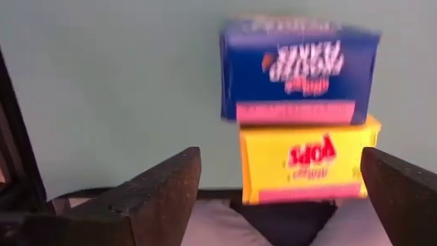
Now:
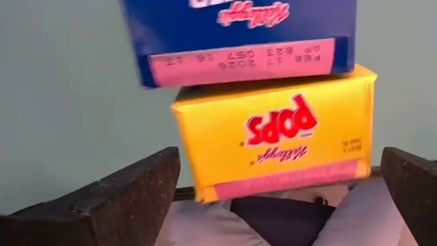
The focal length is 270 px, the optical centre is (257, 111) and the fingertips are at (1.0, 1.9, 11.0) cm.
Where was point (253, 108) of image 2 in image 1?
[295, 141]
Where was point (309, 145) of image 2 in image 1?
[329, 170]
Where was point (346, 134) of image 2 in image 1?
[355, 164]
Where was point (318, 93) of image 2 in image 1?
[339, 135]
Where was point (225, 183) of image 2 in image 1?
[267, 190]
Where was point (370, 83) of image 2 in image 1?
[375, 131]
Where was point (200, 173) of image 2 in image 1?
[252, 182]
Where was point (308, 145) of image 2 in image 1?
[329, 170]
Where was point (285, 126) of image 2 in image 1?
[315, 155]
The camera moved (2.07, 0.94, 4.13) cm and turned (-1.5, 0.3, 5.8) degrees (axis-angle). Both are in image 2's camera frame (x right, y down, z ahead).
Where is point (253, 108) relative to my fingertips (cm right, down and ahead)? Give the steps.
Match in image 1: (295, 141)
Lens distortion: small
With the camera's turn undone = (295, 141) rotated by (1.5, -0.3, -5.8) degrees = (296, 130)
Disparity in x = 296 - 253 = 43 px
Pixels from centre = 296 - 257 = 39 px
Depth = (focal length * move right - pixels from centre * move ahead) / disparity = (270 * 2.07 - 39 * 4.13) / 43 = (558.9 - 161.07) / 43 = 397.83 / 43 = 9.3 cm
Right of the camera = (x - centre x) * depth / focal length = (253 - 257) * 9.3 / 270 = -0.1 cm
Down from the camera = (y - centre y) * depth / focal length = (108 - 111) * 9.3 / 270 = -0.1 cm
From the fingertips = (right, down, depth) - fingertips = (-0.1, -0.1, 9.3) - (1.0, 1.9, 11.0) = (-1.1, -2.0, -1.7) cm
Between the fingers? no
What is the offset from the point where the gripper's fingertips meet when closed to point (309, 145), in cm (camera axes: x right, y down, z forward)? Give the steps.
Match in image 1: (329, 170)
Lens distortion: small
With the camera's turn undone = (329, 170) rotated by (1.5, -0.3, -5.8) degrees = (332, 155)
Disparity in x = 332 - 309 = 23 px
Pixels from centre = 332 - 257 = 75 px
Depth = (focal length * move right - pixels from centre * move ahead) / disparity = (270 * 2.07 - 75 * 4.13) / 23 = (558.9 - 309.75) / 23 = 249.15 / 23 = 10.8 cm
Right of the camera = (x - centre x) * depth / focal length = (309 - 257) * 10.8 / 270 = 2.1 cm
Down from the camera = (y - centre y) * depth / focal length = (145 - 111) * 10.8 / 270 = 1.4 cm
From the fingertips = (right, down, depth) - fingertips = (2.1, 1.4, 10.8) - (1.0, 1.9, 11.0) = (1.1, -0.5, -0.2) cm
Between the fingers? yes
